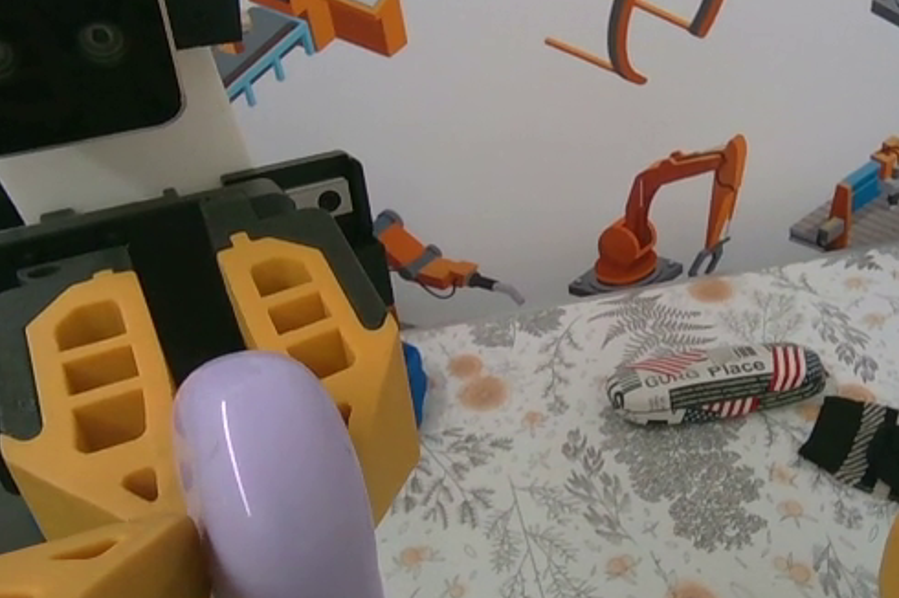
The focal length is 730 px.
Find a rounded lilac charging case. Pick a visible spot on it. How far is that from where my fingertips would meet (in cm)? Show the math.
Where the fingertips would meet: at (545, 550), depth ≈ 9.4 cm
Rounded lilac charging case: at (272, 479), depth ≈ 9.4 cm
Forward = object depth − fingertip depth = 9.4 − 9.4 = 0.0 cm
Right of the fingertips ≈ -3.6 cm
Down from the fingertips ≈ -0.9 cm
Total distance = √(forward² + right² + down²) = √(0.0² + (-3.6)² + (-0.9)²) = 3.7 cm
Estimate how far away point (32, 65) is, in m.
0.129
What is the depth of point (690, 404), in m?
0.523
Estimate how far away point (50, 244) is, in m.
0.152
